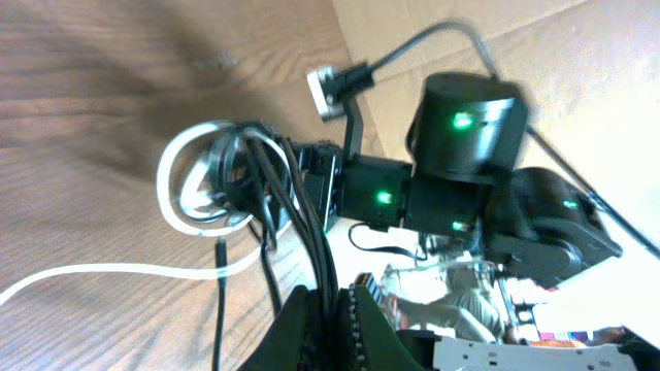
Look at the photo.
How far away from the viewer does the surface at x=76, y=274 sit in cm? Number only. Answer: 25.2
Depth to the surface at x=195, y=266, please. I need it in cm. Number only. Answer: 34.4
How much distance separates the camera from the surface at x=584, y=39 in cm? Number only. Answer: 66.7
From where this photo was taken, how far away is the surface at x=333, y=112 in cm? Number only. Answer: 27.1
From this vantage point, how far off is the surface at x=276, y=285 in cm? Number only. Answer: 44.0
how far between the surface at x=230, y=313 and the surface at x=76, y=274
I need it in cm. Number only. Answer: 16.1
Where along the depth axis is the surface at x=619, y=204, counting from the camera in cm? Number only. Answer: 75.8
